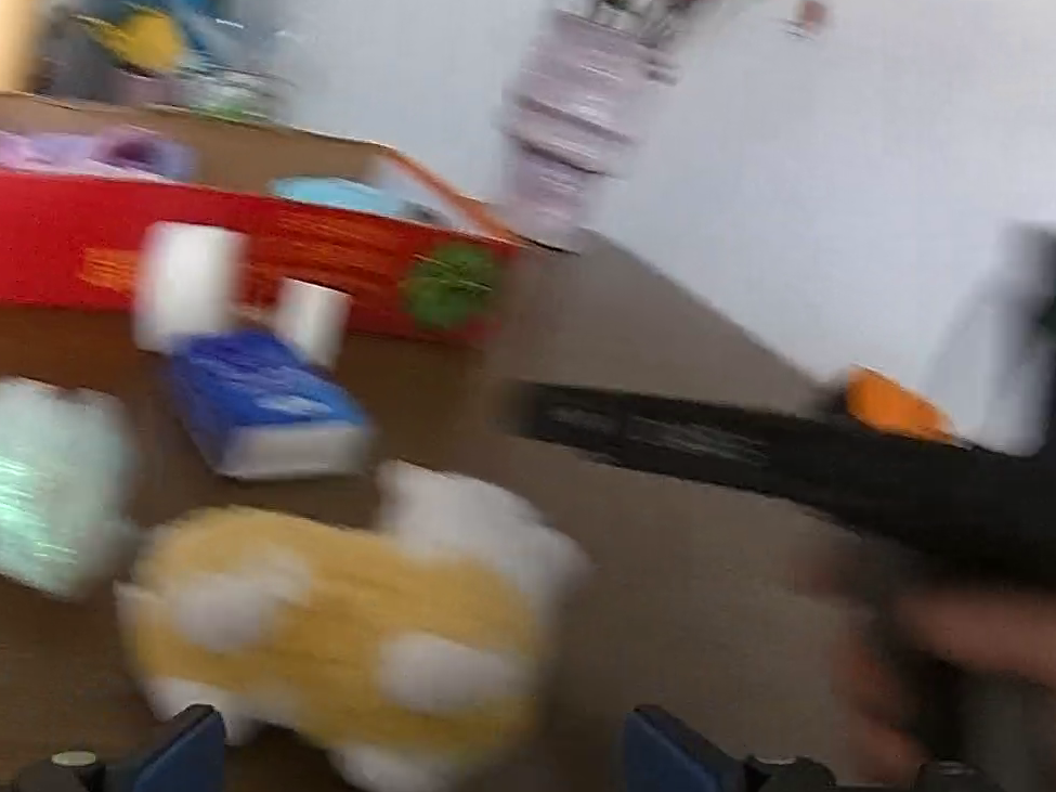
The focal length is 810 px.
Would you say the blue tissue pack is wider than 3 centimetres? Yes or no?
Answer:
Yes.
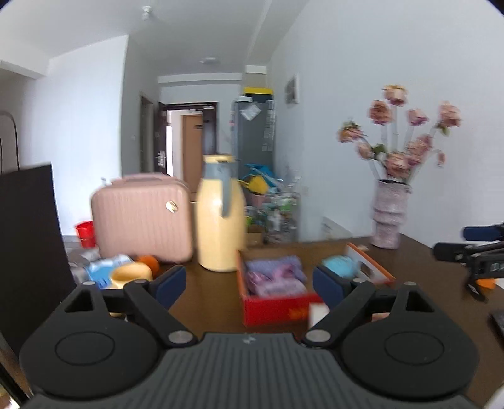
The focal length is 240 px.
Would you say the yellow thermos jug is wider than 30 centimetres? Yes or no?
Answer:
No.
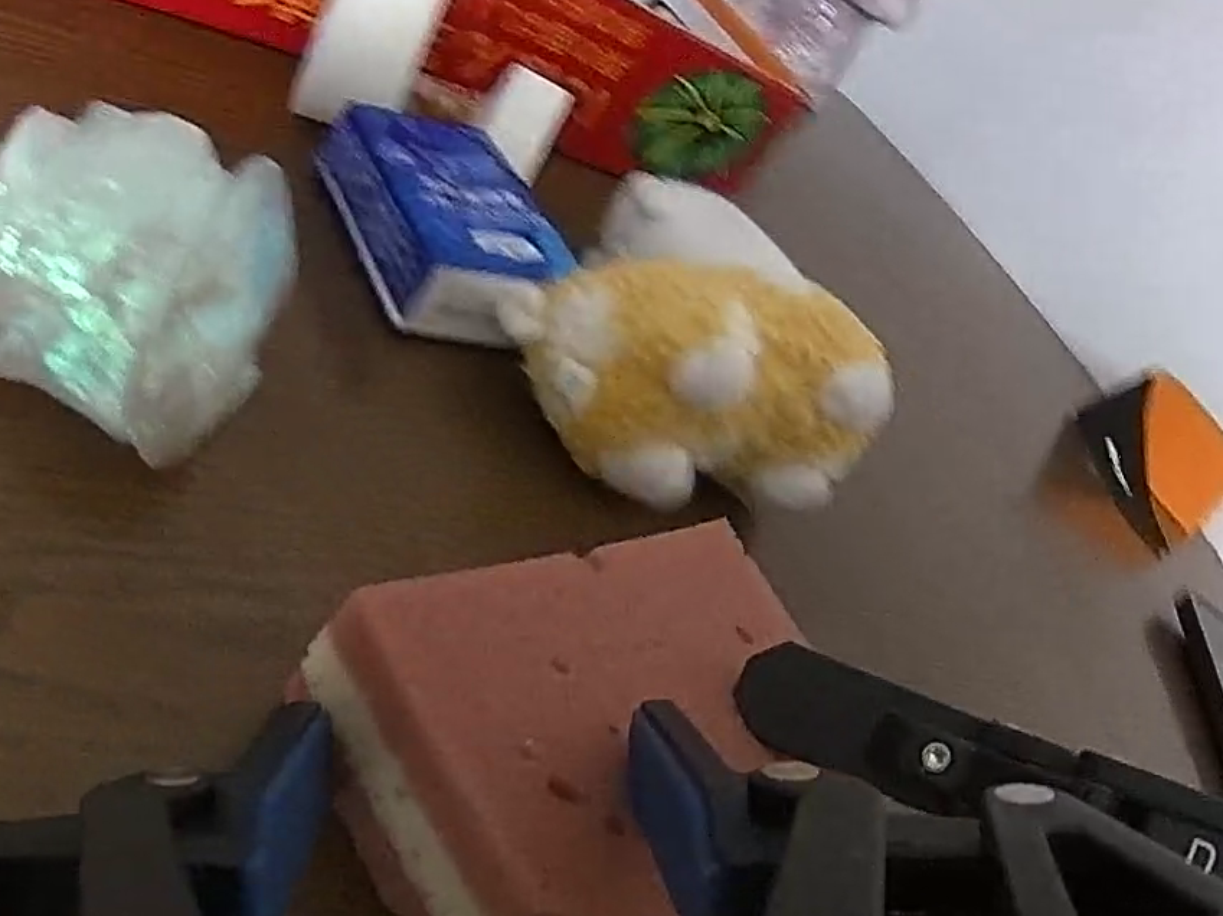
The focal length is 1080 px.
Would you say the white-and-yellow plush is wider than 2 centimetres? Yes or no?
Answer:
Yes.
